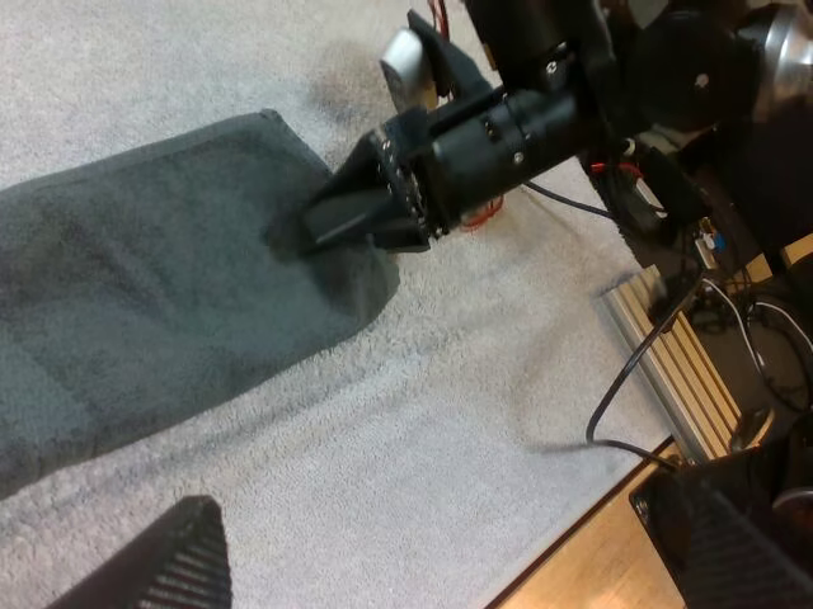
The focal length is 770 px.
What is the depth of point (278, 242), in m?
0.468
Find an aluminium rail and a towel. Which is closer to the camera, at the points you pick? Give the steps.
Aluminium rail: pixel (673, 368), depth ≈ 63.6 cm
Towel: pixel (154, 306), depth ≈ 40.8 cm
Comparison: 40.8 < 63.6
Closer: towel
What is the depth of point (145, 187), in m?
0.436
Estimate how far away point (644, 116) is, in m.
0.378
